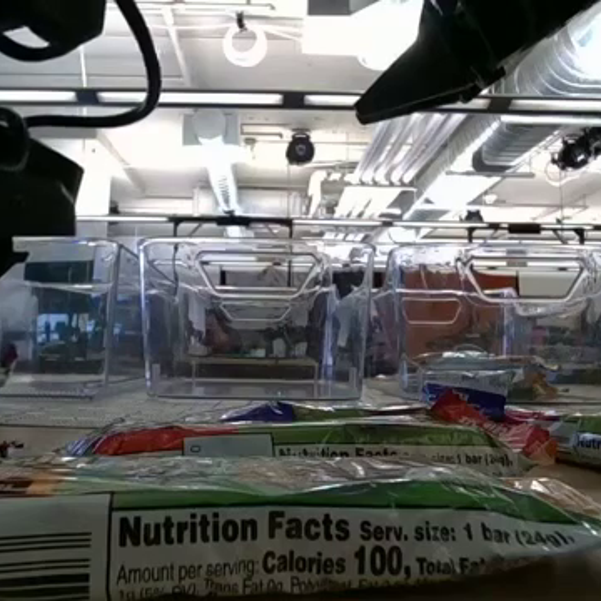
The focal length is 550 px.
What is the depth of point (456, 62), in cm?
34.2
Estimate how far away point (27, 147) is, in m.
0.268
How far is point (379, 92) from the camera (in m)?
0.374
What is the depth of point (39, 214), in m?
0.201
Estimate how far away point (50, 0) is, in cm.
19.1
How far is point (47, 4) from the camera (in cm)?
19.4
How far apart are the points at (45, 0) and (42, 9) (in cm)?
0.8
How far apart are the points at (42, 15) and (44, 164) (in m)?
0.084
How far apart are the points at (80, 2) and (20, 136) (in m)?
0.087
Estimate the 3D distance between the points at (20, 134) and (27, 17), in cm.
7.3
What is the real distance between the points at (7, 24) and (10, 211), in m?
0.080
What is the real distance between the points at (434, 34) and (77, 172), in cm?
23.8
